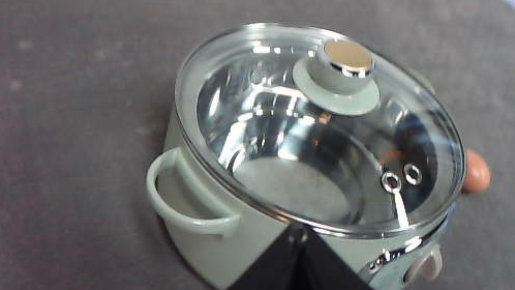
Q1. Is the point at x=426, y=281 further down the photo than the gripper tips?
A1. Yes

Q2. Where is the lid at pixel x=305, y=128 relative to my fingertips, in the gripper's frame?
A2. Right 0.7 cm; down 8.3 cm; forward 34.6 cm

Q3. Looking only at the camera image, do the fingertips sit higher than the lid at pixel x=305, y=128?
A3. No

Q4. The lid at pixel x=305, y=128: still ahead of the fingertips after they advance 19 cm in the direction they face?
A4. Yes

